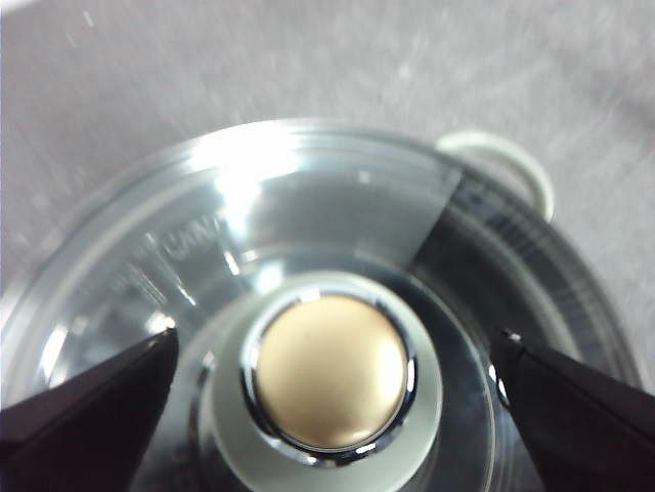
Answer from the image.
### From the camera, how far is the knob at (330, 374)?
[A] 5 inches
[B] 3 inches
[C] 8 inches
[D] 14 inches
A

